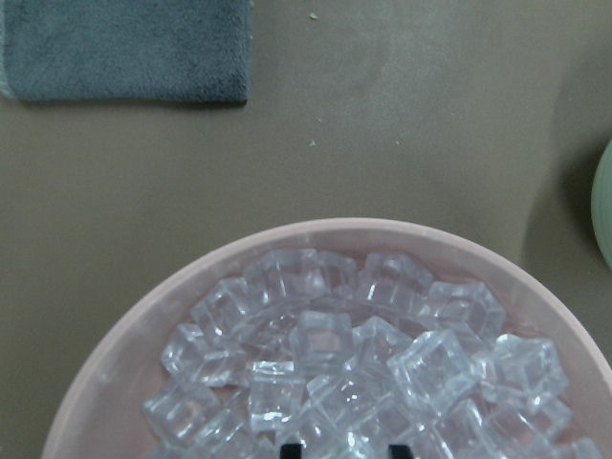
The spot at 239,249 lies at roughly 14.5 cm from the camera.
The spot at 339,123 lies at roughly 24.2 cm from the camera.
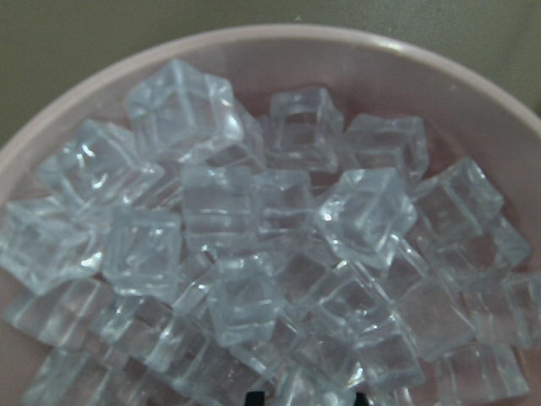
The spot at 85,88 lies at roughly 10.2 cm from the camera.
The spot at 57,74 lies at roughly 19.7 cm from the camera.
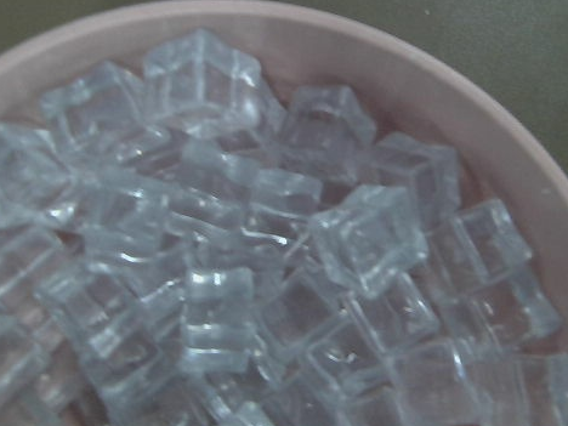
The spot at 260,57 lies at roughly 15.1 cm from the camera.
The spot at 487,379 lies at roughly 16.1 cm from the camera.
